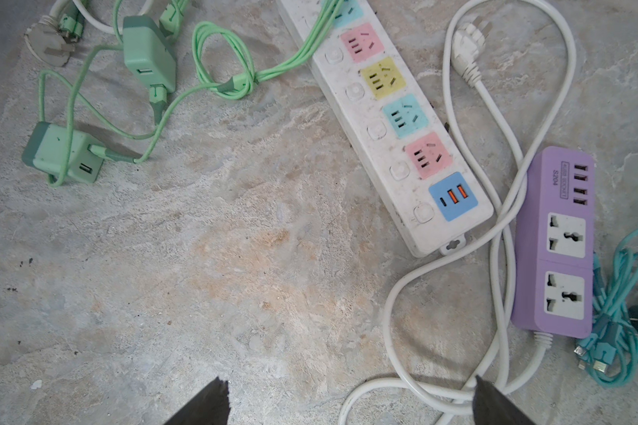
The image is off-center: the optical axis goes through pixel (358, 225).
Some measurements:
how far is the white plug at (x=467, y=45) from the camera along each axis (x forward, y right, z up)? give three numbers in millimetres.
(267, 123, 195)
